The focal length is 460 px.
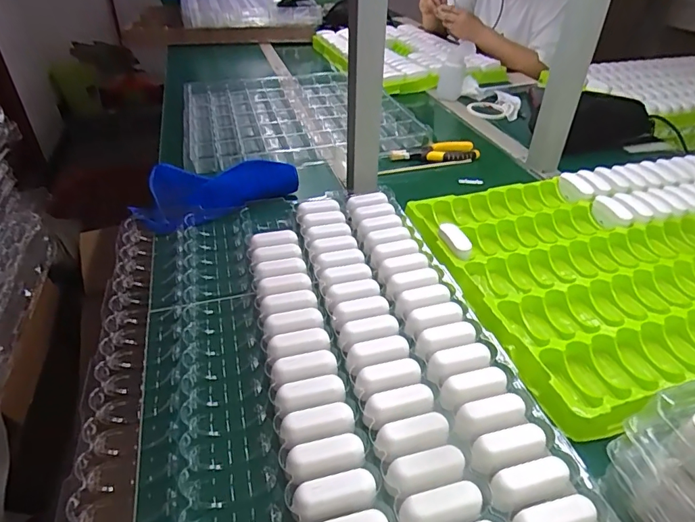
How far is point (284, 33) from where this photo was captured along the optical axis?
1619 millimetres

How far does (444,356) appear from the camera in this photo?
449 mm

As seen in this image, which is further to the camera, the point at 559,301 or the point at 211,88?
the point at 211,88

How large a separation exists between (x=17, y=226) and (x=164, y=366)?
81.6 centimetres

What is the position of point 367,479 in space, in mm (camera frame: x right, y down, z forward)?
(15, 168, 351)

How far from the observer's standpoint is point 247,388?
17.13 inches

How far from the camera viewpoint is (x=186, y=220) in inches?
25.07

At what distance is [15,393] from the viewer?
3.333ft

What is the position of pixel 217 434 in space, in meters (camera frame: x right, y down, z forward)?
(-0.115, 0.153, 0.402)

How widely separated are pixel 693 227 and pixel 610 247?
0.456ft

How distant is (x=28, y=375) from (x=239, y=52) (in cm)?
123.2

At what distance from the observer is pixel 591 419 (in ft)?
1.310

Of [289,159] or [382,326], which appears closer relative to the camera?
[382,326]

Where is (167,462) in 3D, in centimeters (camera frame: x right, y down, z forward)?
(-14.8, 16.6, 37.6)

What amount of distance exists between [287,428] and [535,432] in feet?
0.679

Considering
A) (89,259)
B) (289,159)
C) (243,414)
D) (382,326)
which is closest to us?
(243,414)

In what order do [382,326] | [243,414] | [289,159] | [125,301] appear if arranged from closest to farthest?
[243,414], [382,326], [125,301], [289,159]

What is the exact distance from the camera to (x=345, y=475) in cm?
35.2

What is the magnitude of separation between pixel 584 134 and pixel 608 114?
0.298ft

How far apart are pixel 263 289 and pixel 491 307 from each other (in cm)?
25.7

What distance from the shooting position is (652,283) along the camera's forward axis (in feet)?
1.816

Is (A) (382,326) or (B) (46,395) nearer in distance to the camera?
(A) (382,326)

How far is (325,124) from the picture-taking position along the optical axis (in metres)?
0.959
